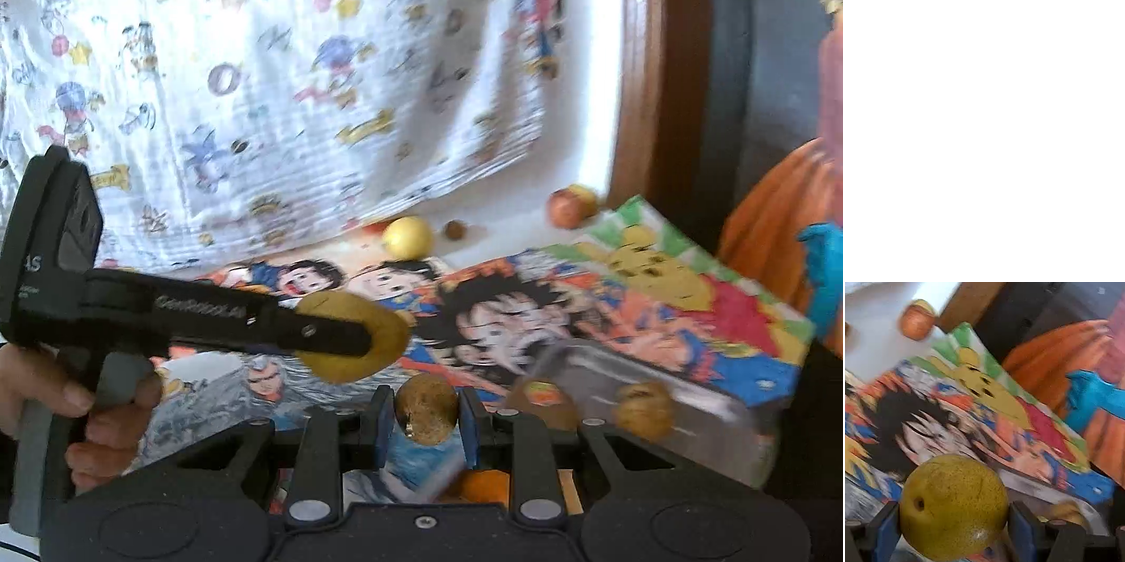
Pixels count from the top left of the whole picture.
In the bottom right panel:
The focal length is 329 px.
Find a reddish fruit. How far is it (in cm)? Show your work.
Position in the image: (916, 325)
Edge pixels: (903, 312), (932, 328)
Size in pixels = sqrt((932 - 903)**2 + (328 - 312)**2) = 33 px
Actual size ~ 5.8 cm
Depth = focal length * actual size / size in pixels = 329 * 5.8 / 33 = 57.8 cm
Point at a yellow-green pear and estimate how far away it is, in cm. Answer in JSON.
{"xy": [953, 506], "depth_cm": 12.3}
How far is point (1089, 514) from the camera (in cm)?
40.8
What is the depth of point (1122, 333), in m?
0.766
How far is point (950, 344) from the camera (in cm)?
61.6
